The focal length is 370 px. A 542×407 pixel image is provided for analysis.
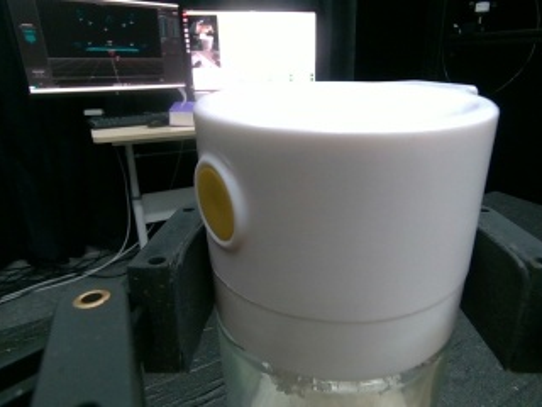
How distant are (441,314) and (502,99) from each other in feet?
4.493

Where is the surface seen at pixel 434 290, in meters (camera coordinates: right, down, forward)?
(0.027, 0.015, 0.059)

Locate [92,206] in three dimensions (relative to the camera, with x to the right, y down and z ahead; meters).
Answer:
(-0.873, 0.012, 1.862)

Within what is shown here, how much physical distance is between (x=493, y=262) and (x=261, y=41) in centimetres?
179.4

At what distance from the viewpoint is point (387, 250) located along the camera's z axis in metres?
0.053

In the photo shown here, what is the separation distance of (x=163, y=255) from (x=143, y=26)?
1722 mm

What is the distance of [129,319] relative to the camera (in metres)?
0.063

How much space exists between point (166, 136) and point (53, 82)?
51.3 centimetres

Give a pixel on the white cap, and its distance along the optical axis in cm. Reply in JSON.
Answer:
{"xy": [342, 204], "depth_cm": 5.0}

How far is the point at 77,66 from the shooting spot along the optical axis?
1465 mm

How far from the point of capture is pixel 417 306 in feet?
0.192

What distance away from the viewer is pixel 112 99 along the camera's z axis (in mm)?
1635

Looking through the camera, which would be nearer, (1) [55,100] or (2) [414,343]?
(2) [414,343]

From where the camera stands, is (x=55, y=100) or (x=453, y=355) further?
(x=55, y=100)

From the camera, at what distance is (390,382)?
2.46 inches

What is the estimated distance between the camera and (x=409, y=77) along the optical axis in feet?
4.673

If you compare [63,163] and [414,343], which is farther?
[63,163]

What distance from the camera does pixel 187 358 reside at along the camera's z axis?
0.073 meters
